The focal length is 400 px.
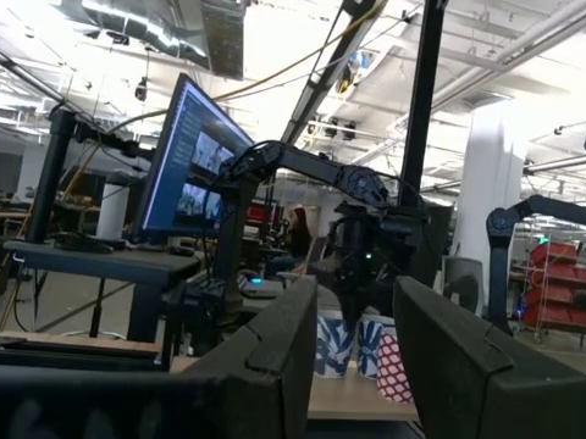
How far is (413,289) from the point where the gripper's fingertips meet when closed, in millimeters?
19

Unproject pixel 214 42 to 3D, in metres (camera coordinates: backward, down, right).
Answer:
(-3.386, -1.495, -0.656)

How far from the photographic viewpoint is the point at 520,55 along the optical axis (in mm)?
2722

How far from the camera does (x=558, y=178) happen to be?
464.2 cm

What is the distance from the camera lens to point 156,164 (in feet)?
3.373

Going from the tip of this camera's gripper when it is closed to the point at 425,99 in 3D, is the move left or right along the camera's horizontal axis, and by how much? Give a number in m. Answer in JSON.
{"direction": "right", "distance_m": 0.246}

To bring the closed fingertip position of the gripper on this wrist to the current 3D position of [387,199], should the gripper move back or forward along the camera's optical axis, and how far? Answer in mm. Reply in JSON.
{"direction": "forward", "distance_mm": 535}

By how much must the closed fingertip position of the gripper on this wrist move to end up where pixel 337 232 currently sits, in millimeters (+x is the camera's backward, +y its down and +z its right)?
(-558, 2, 58)

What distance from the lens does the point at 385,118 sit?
463.5 centimetres

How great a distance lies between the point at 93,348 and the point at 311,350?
0.817 m

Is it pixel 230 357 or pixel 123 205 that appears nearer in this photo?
pixel 230 357

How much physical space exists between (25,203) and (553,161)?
5.980 m

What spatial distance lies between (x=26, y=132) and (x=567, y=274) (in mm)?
6203

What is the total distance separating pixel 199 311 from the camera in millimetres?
724

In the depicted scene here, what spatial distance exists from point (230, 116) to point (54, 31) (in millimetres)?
3492

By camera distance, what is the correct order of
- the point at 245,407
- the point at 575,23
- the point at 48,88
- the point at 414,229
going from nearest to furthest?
the point at 245,407 < the point at 414,229 < the point at 575,23 < the point at 48,88

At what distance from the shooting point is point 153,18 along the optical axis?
332.4 centimetres

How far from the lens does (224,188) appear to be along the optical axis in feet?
2.477

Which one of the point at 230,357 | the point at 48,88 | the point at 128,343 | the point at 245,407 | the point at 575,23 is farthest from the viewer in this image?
the point at 48,88

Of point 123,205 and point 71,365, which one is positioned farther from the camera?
point 123,205

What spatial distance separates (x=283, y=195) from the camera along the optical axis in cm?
430.0

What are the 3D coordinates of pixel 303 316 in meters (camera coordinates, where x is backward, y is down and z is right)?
(-0.079, 0.019, 0.002)

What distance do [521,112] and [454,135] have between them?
94.0cm

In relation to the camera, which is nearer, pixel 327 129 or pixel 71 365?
pixel 71 365

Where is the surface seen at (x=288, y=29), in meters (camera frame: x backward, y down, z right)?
(-3.218, -1.538, -0.029)

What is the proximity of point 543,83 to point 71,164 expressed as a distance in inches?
144.27

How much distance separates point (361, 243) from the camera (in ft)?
2.070
